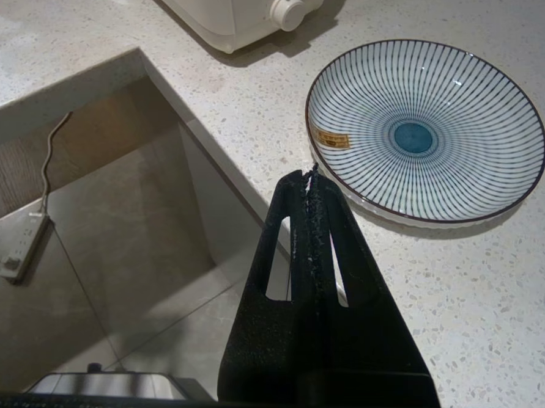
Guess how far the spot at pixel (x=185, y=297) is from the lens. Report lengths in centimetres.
113.9 cm
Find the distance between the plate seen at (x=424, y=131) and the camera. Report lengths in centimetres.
33.2 cm
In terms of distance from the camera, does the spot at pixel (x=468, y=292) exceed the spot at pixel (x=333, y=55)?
no
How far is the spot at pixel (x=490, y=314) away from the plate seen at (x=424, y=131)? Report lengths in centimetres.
15.2 cm
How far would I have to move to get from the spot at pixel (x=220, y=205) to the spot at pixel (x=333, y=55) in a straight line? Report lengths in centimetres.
31.2 cm
